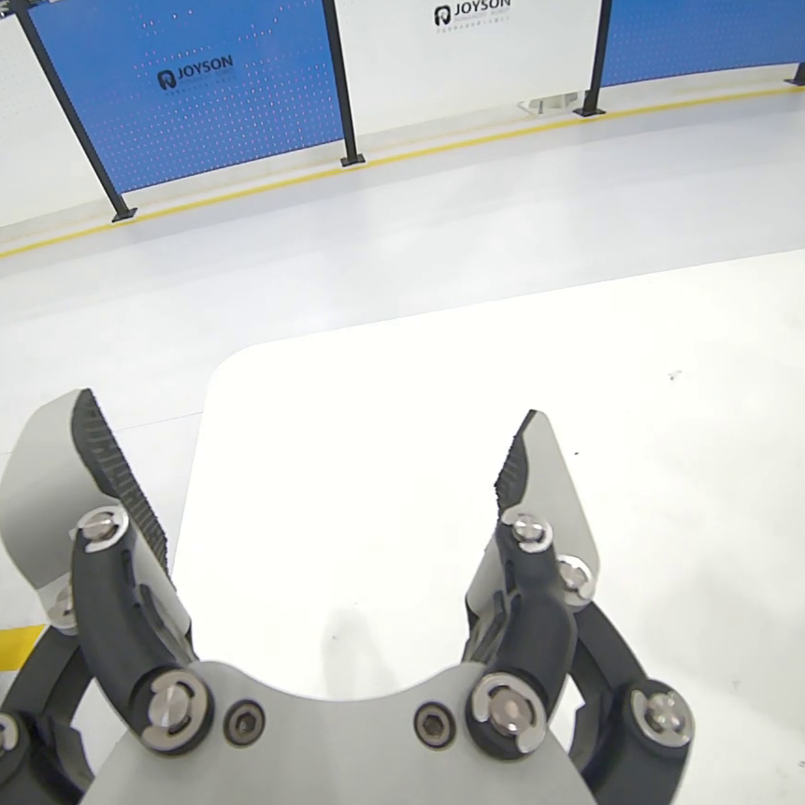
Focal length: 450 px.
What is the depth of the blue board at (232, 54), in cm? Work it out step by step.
Real span ≈ 127.9 cm
Edge pixels: (69, 95), (325, 31)
Span in the image = √((325 − 69)² + (95 − 31)²) = 264 px
Depth = focal length × real span / span in the image = 450 × 127.9 / 264 = 218.0 cm
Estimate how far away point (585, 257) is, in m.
1.625
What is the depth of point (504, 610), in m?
0.083
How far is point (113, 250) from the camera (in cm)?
230.6
